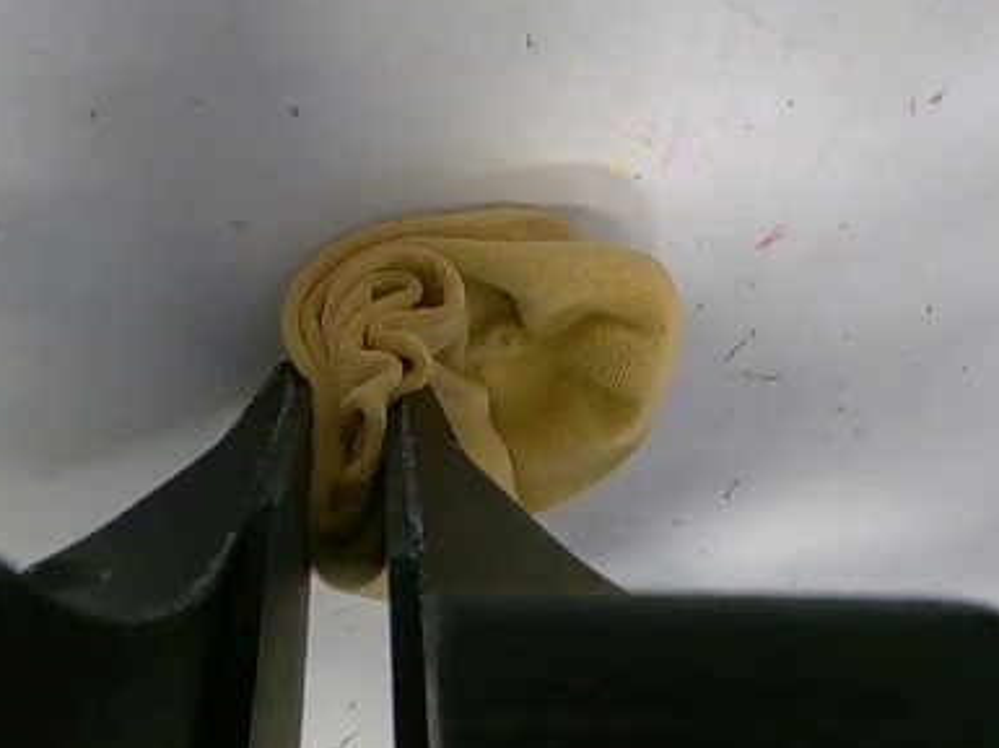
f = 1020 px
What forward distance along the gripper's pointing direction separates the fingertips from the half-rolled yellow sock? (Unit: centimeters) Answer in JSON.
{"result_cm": 1.0}

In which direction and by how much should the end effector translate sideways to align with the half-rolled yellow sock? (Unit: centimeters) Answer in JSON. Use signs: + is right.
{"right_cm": 2.7}

